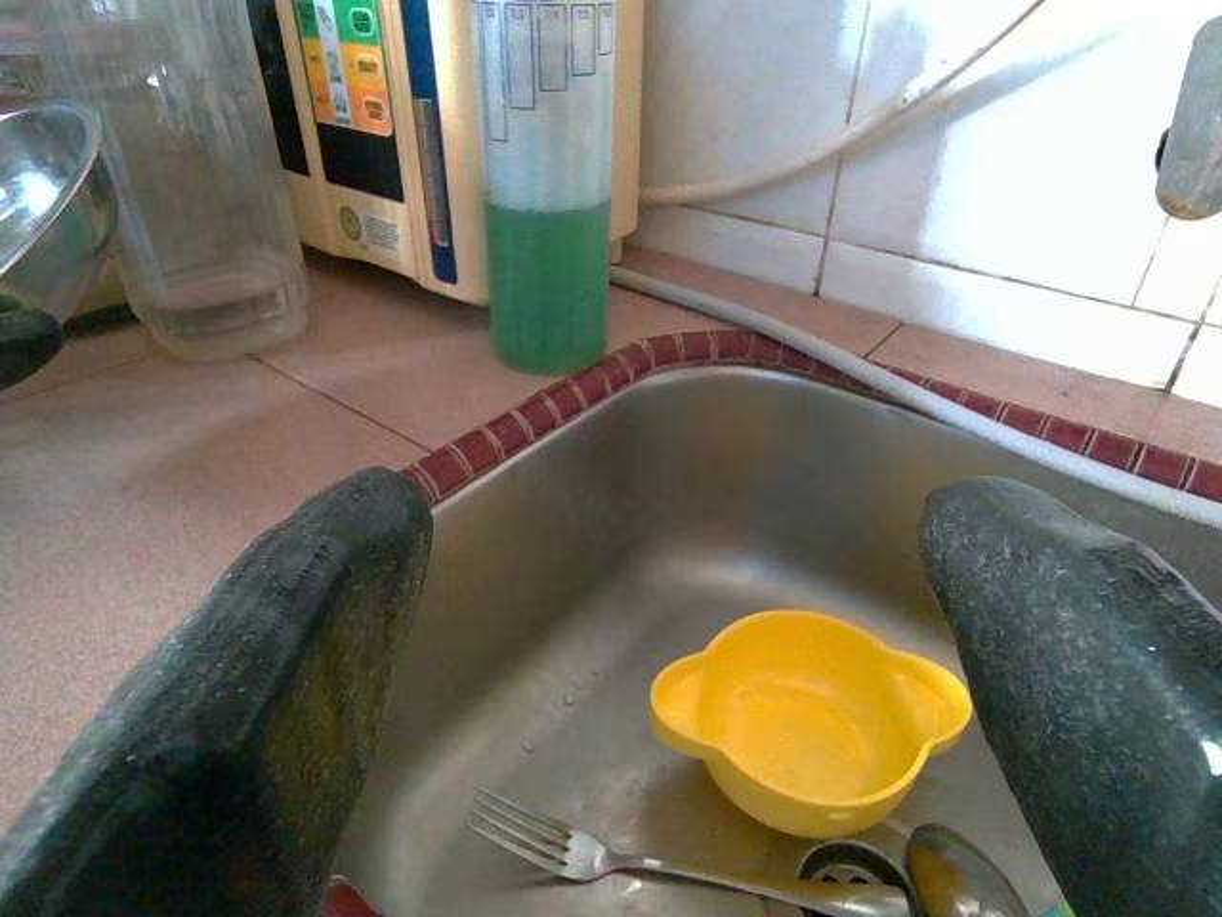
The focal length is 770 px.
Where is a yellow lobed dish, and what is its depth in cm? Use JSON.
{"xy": [814, 715], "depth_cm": 37.8}
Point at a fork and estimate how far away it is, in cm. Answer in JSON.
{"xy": [581, 856], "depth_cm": 33.9}
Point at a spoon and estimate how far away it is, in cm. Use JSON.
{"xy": [946, 879], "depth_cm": 32.7}
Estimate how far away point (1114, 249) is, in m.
0.37
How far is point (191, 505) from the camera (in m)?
0.29
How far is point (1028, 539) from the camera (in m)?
0.08
